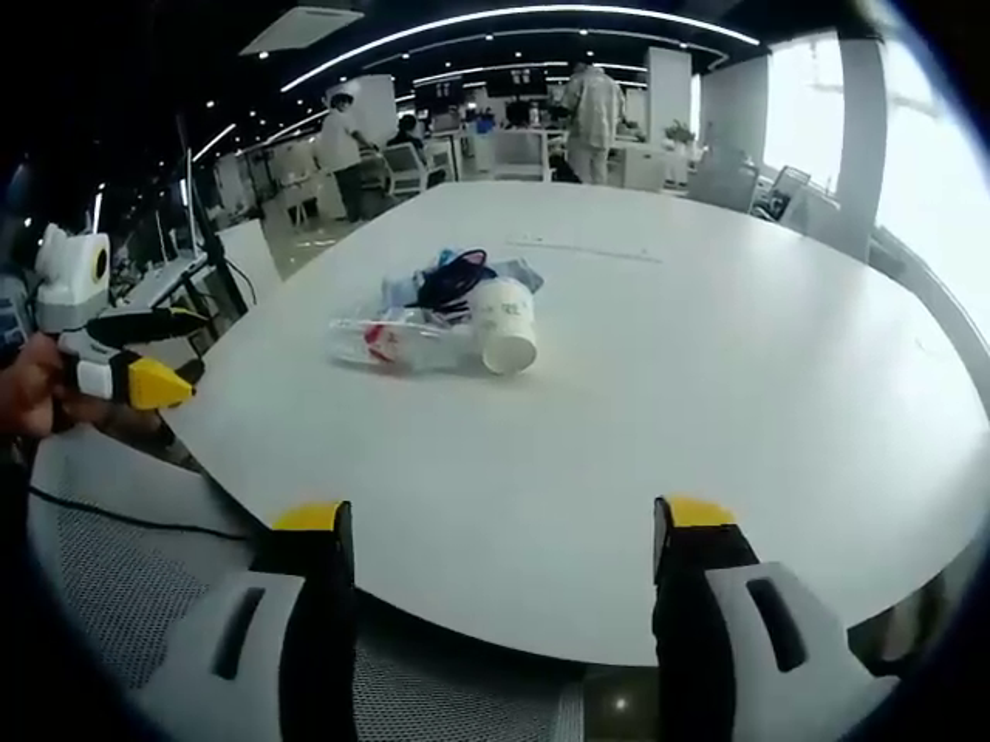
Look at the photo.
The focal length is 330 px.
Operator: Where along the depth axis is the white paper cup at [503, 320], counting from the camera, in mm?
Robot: 306
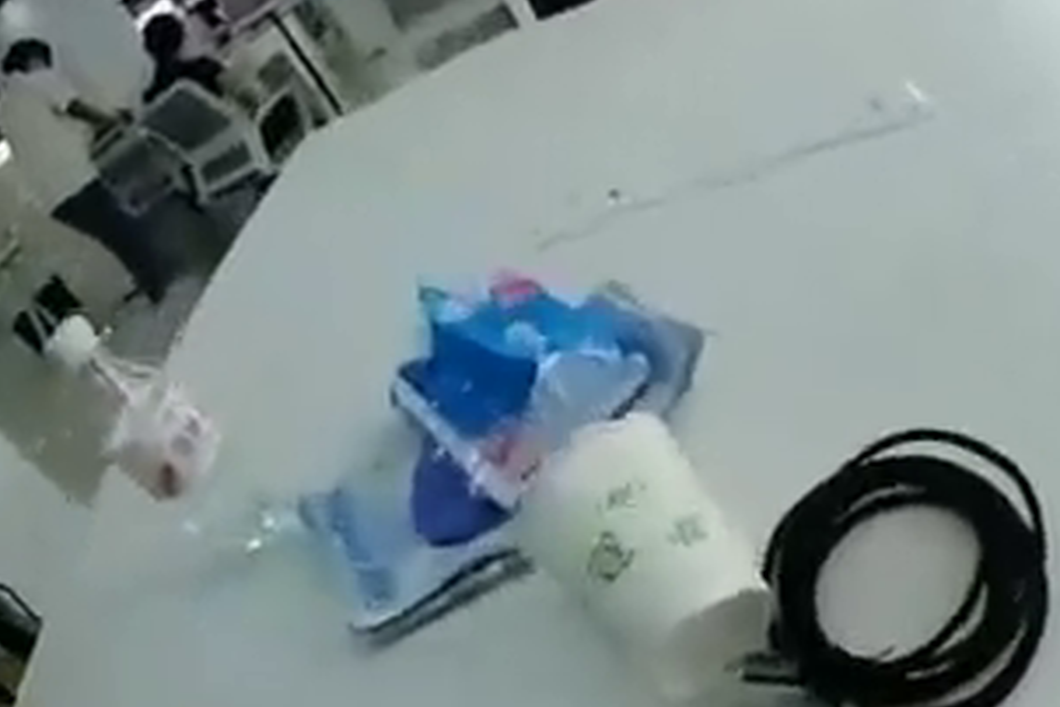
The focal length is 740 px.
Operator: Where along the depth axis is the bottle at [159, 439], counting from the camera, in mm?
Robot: 364
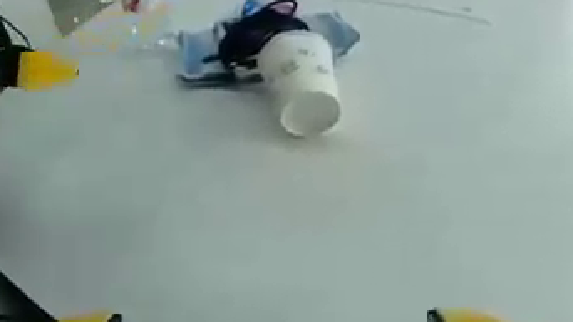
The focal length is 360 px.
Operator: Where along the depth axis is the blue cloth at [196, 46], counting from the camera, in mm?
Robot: 416
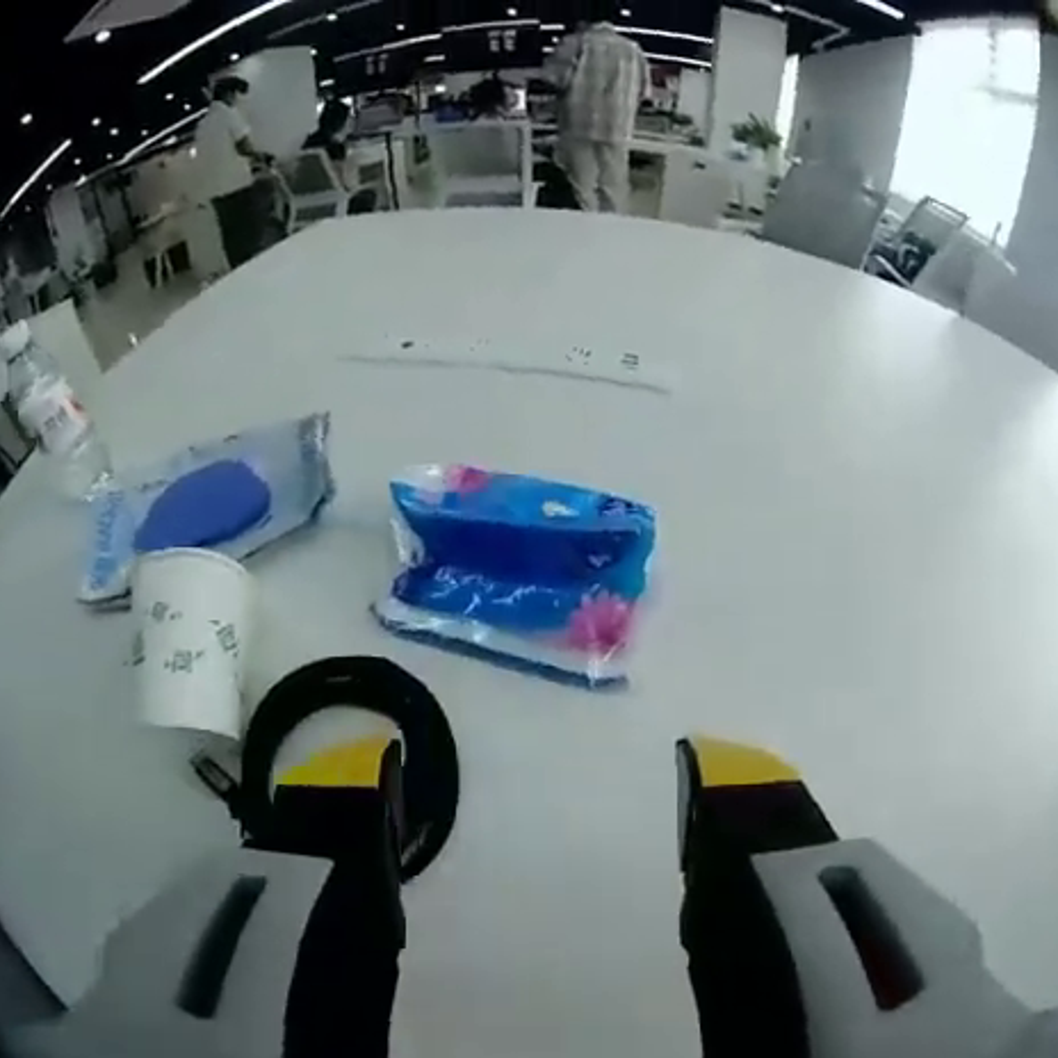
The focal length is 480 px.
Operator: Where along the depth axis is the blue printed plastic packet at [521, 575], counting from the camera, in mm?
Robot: 230
